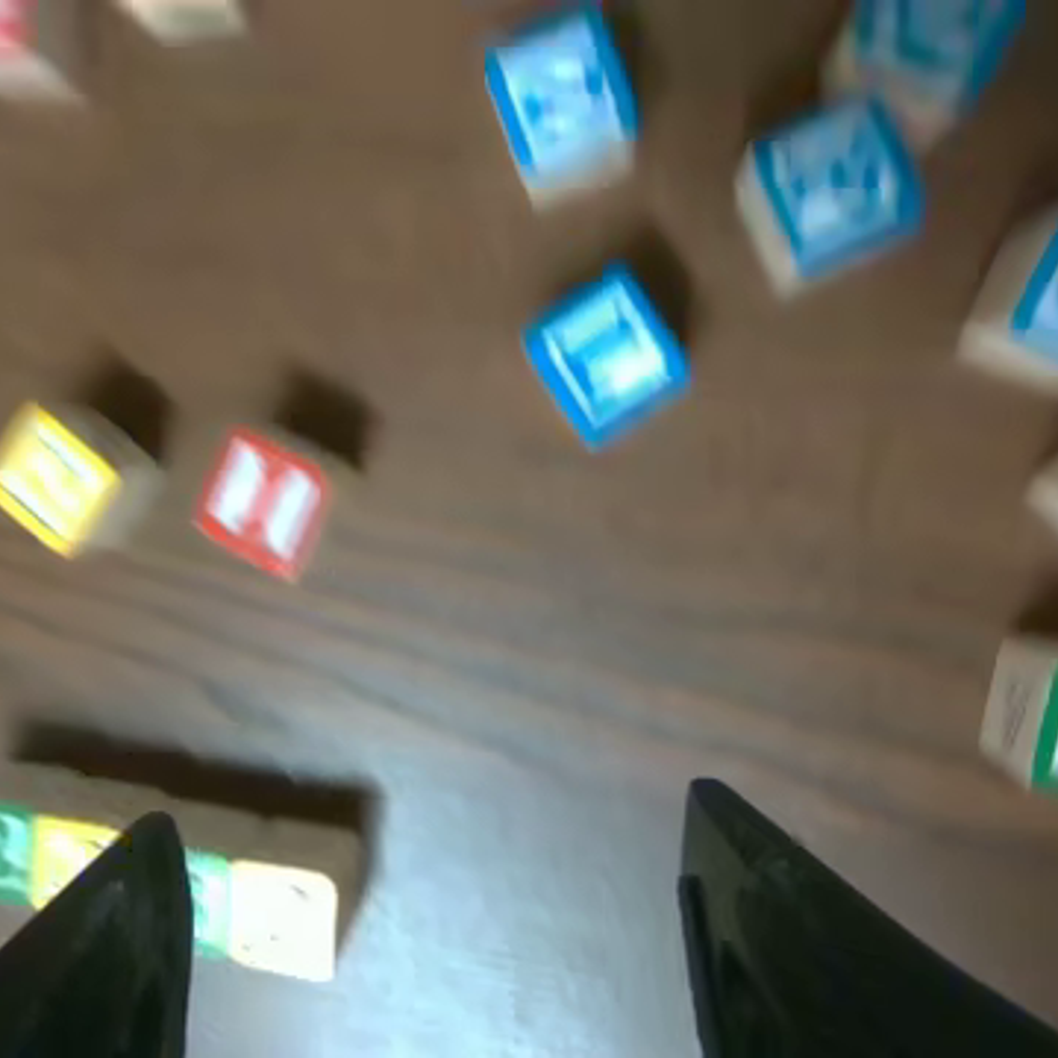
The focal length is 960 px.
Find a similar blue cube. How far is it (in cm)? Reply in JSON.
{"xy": [601, 342], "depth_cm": 23.0}
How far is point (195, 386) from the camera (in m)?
0.286
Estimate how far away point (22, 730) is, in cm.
30.9
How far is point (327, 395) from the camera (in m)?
0.278
